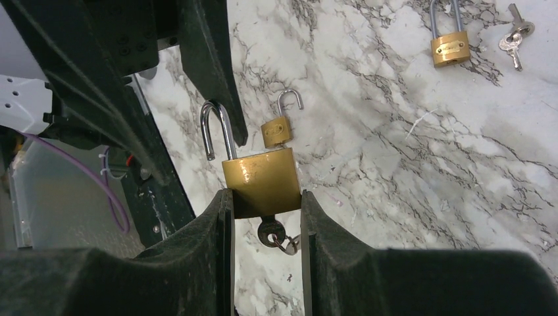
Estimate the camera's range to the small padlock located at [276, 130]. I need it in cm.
35.2
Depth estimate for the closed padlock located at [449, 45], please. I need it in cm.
26.3
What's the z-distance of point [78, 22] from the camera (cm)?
11.1
